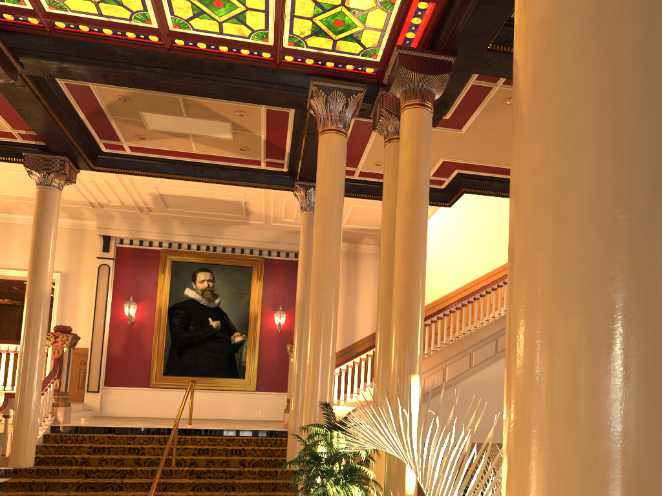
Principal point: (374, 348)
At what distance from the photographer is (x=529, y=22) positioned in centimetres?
113

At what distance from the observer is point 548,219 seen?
104 centimetres

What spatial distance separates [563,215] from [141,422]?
457 inches

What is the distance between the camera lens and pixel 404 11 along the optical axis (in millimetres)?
5728

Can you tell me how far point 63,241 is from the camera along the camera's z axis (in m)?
13.8

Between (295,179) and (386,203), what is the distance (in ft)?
11.1

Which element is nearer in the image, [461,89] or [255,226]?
[461,89]

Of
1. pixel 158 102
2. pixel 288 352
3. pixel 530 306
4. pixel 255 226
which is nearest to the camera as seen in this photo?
pixel 530 306

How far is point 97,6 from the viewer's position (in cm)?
589

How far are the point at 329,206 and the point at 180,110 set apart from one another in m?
3.20

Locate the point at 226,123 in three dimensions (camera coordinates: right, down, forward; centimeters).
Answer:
(-227, -335, 839)

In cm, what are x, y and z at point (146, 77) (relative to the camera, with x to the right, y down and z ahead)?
(-277, -322, 669)

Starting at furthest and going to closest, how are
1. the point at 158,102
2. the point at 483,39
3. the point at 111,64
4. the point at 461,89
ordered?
the point at 158,102 → the point at 461,89 → the point at 111,64 → the point at 483,39

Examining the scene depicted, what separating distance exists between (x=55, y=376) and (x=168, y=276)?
4.76 m

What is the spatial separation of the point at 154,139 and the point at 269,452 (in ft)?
18.2

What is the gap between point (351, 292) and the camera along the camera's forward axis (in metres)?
15.1

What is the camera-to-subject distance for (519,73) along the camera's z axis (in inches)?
45.4

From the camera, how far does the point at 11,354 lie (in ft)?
32.7

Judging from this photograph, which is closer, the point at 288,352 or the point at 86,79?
the point at 86,79

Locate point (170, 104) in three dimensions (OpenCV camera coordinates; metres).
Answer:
(-2.93, -3.42, 7.91)

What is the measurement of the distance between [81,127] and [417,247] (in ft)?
19.9

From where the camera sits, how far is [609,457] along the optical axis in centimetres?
95

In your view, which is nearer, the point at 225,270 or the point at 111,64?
the point at 111,64
